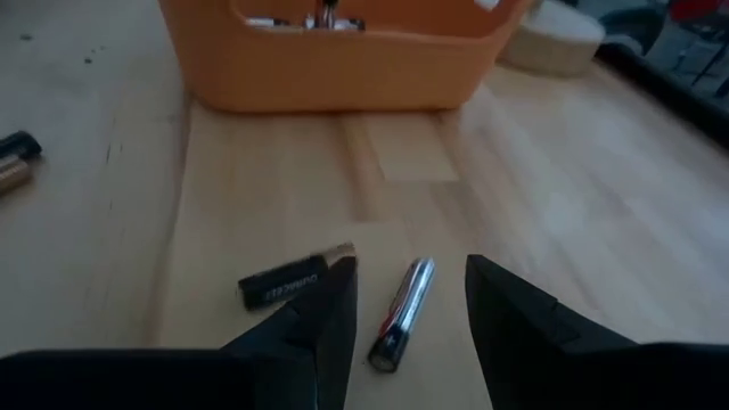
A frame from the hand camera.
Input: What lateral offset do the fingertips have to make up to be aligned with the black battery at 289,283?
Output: Probably 1.4 in to the left.
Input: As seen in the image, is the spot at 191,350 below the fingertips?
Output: Yes.
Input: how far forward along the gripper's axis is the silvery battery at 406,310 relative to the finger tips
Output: Around 0.4 in to go.
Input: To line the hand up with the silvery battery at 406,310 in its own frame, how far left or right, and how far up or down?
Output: It's 0.1 in to the right and 0.9 in down in the gripper's frame.
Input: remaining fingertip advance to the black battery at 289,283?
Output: Around 0.5 in to go.
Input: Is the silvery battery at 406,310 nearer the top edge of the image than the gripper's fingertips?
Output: No.
